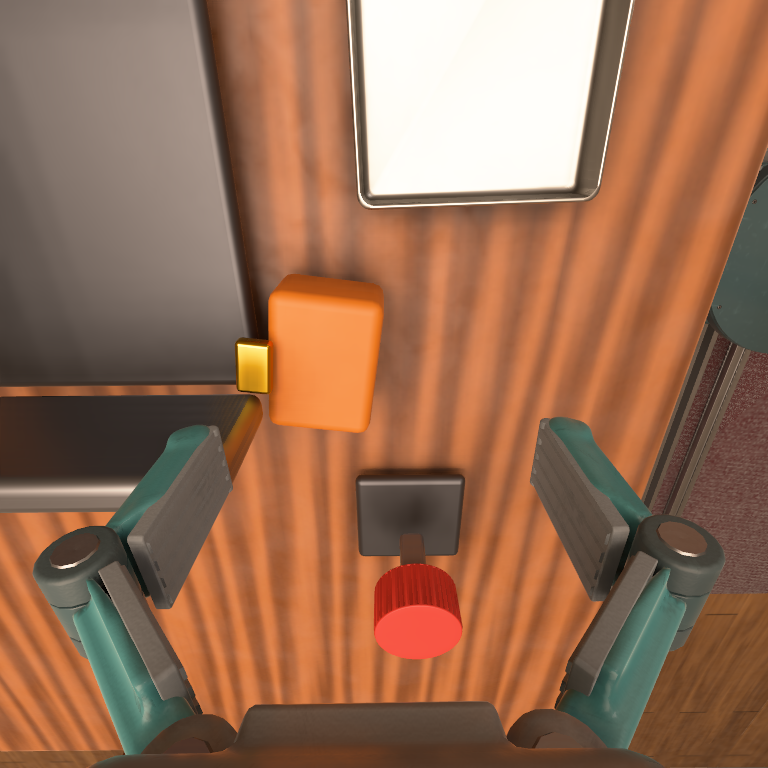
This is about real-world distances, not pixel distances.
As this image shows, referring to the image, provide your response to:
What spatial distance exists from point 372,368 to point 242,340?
80 mm

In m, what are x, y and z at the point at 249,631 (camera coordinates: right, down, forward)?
(-0.152, 0.279, 0.481)

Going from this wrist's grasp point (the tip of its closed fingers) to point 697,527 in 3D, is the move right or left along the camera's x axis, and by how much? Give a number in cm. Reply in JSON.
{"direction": "right", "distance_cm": 6.6}

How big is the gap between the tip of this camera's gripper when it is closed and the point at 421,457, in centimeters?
24.1

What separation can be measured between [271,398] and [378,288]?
0.333 ft

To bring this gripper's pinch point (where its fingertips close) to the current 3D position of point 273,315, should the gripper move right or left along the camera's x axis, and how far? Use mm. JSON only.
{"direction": "left", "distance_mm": 64}

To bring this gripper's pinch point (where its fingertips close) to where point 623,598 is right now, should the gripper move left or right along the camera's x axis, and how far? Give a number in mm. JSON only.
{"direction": "right", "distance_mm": 44}

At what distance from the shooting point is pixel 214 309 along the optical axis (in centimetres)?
28.4

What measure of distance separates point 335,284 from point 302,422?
3.70 inches

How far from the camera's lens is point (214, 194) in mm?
251

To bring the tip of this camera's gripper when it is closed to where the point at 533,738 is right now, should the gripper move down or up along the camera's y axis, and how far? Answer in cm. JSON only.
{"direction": "down", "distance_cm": 2.6}

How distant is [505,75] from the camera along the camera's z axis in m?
0.242

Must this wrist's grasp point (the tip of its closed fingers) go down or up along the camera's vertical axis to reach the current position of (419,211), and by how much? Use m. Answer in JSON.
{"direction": "up", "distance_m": 0.134}

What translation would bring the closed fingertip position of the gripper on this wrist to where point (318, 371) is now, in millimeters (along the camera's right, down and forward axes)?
(-40, -29, 135)

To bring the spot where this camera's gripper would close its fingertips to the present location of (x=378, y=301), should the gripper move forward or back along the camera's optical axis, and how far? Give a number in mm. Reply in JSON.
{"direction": "forward", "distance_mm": 124}

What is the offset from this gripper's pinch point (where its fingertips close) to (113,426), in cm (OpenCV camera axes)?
(-15.0, 0.2, 10.4)

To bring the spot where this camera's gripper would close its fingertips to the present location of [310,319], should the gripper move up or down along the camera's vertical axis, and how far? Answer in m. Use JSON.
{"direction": "up", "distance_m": 0.060}

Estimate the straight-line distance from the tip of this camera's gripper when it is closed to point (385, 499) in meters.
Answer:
0.247

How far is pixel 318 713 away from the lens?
0.174 feet

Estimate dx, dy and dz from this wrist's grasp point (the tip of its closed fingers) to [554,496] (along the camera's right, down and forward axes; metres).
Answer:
(0.048, 0.010, -0.017)
